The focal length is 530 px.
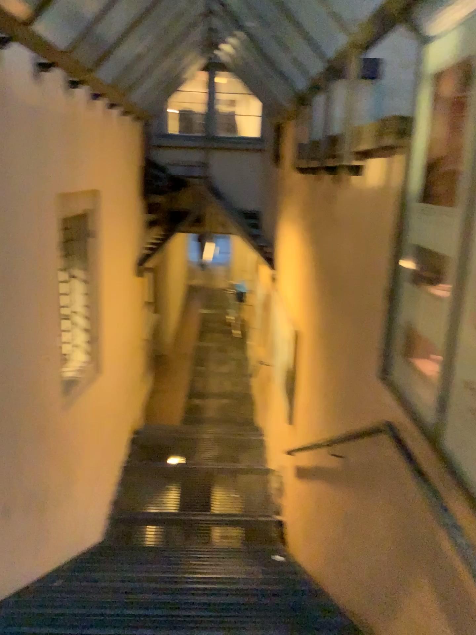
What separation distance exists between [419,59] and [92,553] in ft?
12.3

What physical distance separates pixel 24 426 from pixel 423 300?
2572 mm

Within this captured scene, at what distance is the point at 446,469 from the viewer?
1.52 m

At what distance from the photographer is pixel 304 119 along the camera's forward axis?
4.63 m

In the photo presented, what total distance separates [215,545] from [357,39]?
3.76 m

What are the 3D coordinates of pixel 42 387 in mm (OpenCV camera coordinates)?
(-1321, 518, 3578)

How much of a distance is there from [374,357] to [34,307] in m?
2.12

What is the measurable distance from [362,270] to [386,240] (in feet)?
0.95

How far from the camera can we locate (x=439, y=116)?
5.42ft

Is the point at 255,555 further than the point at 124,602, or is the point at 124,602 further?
the point at 255,555

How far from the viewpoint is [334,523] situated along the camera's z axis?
2672 millimetres

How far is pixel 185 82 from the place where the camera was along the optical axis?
4.22 meters

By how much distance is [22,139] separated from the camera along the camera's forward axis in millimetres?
3041

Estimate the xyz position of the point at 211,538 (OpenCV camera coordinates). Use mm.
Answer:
(-226, 1960, 4543)

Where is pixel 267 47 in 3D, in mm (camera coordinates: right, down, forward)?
(209, -1794, 3596)

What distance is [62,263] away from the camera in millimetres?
4641

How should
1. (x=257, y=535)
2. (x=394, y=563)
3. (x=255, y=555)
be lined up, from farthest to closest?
(x=257, y=535), (x=255, y=555), (x=394, y=563)

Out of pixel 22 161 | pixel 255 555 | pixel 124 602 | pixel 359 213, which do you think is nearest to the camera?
pixel 359 213

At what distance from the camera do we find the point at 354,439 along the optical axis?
8.01 feet

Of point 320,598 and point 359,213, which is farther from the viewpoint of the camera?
point 320,598

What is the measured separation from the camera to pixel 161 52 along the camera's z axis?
4.04 m

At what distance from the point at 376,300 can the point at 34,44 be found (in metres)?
2.25

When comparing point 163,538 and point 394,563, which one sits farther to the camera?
point 163,538
